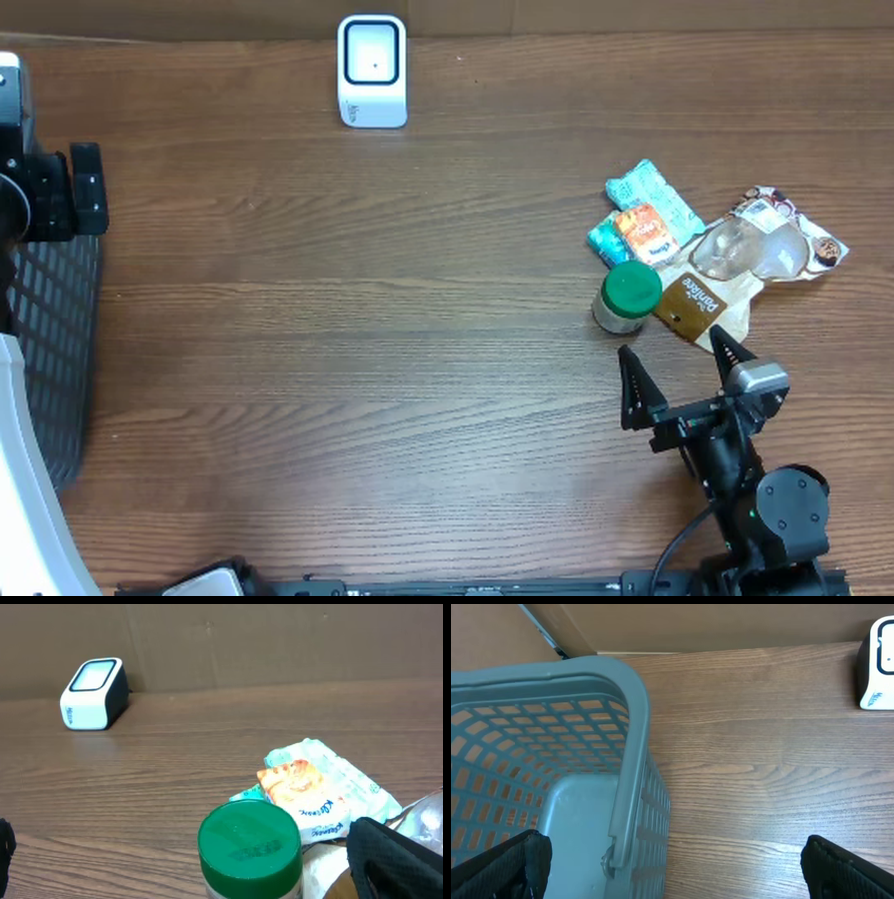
**Question:** what's the forward distance to the jar seen at x=250, y=842 from the fingertips along the tool axis
Report lengths in centimetres. Leave out the unit.
**Answer:** 8.6

**Question:** Which way, and how far, should the hand shift sideways to be centered on the jar seen at x=250, y=842, in centimetres? Leave out the unit. Count right as positive.
**Answer:** 4.0

**Question:** Using the camera on my hand, how far up or down is the jar seen at x=250, y=842 from where I point, in centimetres? Leave out the unit. Use signs: + is up.
**Answer:** -9.3

